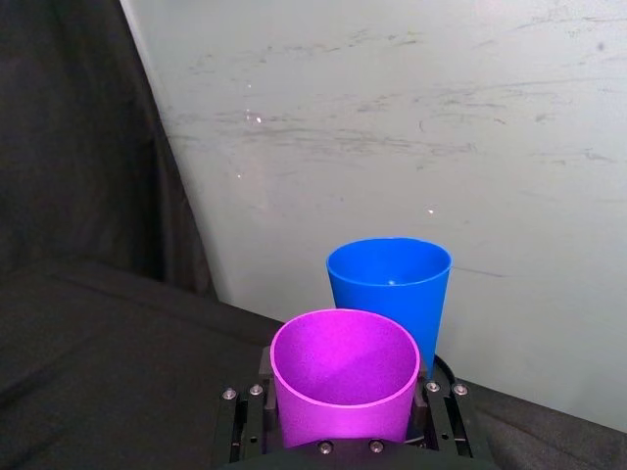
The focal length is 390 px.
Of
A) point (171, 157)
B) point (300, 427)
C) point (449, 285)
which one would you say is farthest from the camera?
point (171, 157)

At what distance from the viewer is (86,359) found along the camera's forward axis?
43.6 cm

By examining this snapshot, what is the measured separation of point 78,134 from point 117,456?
599mm

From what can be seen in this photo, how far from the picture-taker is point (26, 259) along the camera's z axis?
2.272 ft

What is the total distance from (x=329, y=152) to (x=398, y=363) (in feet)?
1.74

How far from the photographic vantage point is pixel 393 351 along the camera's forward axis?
150mm

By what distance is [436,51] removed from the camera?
0.48 metres

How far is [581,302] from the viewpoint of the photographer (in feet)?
1.68

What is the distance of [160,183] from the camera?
0.85 m

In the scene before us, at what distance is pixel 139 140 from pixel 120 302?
0.40m

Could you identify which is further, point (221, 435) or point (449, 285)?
point (449, 285)

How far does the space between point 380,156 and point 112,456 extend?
494 millimetres

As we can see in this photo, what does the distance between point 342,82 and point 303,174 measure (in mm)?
182

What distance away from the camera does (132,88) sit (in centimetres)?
77.0

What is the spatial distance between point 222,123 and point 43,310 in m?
0.45

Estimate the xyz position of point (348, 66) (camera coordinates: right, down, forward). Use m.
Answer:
(0.052, -0.248, 0.562)

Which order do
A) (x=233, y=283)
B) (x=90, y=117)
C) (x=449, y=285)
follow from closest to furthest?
(x=449, y=285) → (x=90, y=117) → (x=233, y=283)

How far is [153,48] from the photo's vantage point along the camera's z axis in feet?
2.57

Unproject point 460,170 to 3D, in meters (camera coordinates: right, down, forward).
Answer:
(0.205, -0.090, 0.532)

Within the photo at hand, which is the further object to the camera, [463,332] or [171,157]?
[171,157]

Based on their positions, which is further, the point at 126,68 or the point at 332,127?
the point at 126,68

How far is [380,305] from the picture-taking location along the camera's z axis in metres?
0.18

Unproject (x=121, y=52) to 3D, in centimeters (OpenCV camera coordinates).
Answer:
(-37.1, -35.7, 74.5)
